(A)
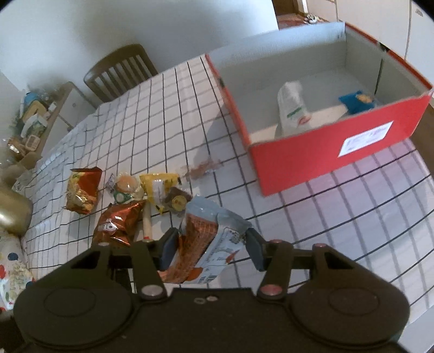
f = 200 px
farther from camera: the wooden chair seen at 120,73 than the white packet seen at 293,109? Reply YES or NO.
YES
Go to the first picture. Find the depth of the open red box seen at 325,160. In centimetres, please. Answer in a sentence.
The distance from the camera to the open red box seen at 325,160 is 20.2 centimeters.
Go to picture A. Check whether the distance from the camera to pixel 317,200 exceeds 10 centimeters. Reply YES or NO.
YES
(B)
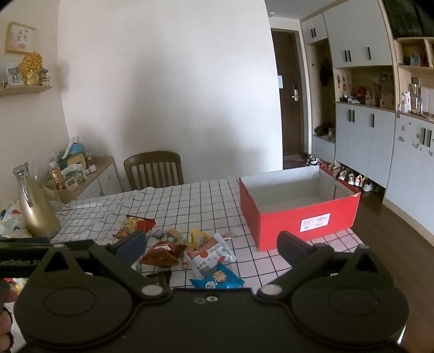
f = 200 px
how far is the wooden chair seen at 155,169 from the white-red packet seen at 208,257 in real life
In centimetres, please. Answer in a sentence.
As the crow flies, the white-red packet seen at 208,257 to the wooden chair seen at 155,169 is 113.3 centimeters.
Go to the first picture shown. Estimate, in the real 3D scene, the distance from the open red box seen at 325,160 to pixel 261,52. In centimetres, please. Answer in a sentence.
The open red box seen at 325,160 and pixel 261,52 are 21.1 centimeters apart.
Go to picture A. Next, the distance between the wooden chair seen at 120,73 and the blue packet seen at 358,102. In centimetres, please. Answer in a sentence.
A string stretched from the wooden chair seen at 120,73 to the blue packet seen at 358,102 would measure 119.2 centimeters.
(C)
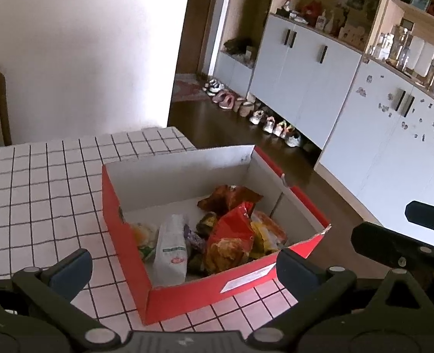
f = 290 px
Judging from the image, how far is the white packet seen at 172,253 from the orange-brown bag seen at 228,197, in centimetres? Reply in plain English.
Straight-line distance, the white packet seen at 172,253 to the orange-brown bag seen at 228,197: 14.7 centimeters.
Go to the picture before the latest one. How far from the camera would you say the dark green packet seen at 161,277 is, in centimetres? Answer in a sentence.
Seen from the camera, the dark green packet seen at 161,277 lies at a depth of 37.5 centimeters.
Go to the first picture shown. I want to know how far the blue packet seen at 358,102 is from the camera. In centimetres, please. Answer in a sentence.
The camera is separated from the blue packet seen at 358,102 by 22.7 centimeters.
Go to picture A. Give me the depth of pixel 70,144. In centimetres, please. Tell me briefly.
Pixel 70,144 lies at roughly 53.1 centimeters from the camera.
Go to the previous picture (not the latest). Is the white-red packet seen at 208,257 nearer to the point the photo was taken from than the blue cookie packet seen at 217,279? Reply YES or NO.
NO
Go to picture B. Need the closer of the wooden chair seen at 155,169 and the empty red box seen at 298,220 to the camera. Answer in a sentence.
Of the wooden chair seen at 155,169 and the empty red box seen at 298,220, the one in front from the camera's view is the empty red box.
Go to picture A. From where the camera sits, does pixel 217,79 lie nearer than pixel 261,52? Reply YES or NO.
YES
